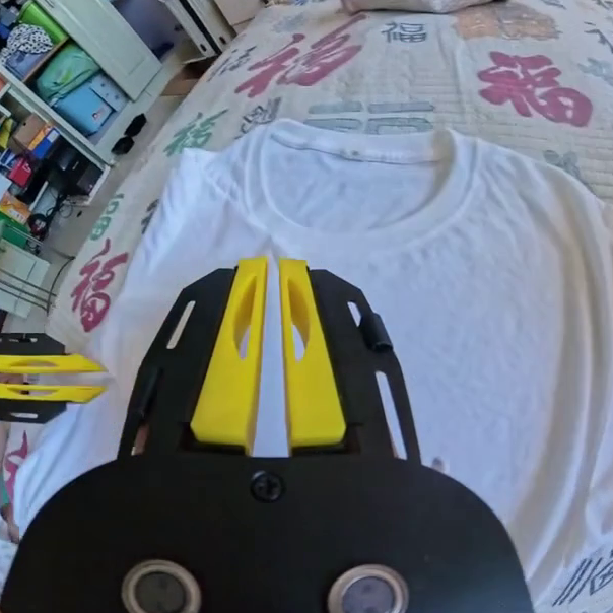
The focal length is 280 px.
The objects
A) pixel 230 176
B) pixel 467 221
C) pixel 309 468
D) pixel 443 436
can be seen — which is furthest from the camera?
pixel 230 176

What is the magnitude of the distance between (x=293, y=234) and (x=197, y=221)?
0.345 ft

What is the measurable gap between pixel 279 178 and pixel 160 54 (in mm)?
2401

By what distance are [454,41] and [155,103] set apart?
201.0cm

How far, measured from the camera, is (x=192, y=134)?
0.336 meters

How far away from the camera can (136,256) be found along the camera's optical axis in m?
0.259

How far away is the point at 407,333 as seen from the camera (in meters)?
0.163

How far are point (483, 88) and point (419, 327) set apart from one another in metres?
0.239

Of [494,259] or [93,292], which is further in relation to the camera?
[93,292]

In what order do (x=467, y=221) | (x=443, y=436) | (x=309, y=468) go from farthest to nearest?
(x=467, y=221), (x=443, y=436), (x=309, y=468)

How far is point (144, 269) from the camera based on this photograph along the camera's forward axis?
0.259 m

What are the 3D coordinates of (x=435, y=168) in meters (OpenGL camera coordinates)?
(0.100, 0.099, -0.187)

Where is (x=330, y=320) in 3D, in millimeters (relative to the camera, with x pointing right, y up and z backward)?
(8, -4, -89)

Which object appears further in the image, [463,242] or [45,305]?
[45,305]

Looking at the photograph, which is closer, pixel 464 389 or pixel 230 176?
pixel 464 389

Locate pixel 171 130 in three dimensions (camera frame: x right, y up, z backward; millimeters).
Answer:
(-220, 287, -374)

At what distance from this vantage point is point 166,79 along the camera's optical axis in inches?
57.06

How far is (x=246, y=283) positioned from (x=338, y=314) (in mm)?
35

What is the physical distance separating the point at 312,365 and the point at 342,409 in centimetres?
1.5

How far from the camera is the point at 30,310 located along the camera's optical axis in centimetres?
123.1

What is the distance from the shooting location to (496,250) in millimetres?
156

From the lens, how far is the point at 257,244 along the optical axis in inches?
8.55

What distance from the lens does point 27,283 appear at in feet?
3.669
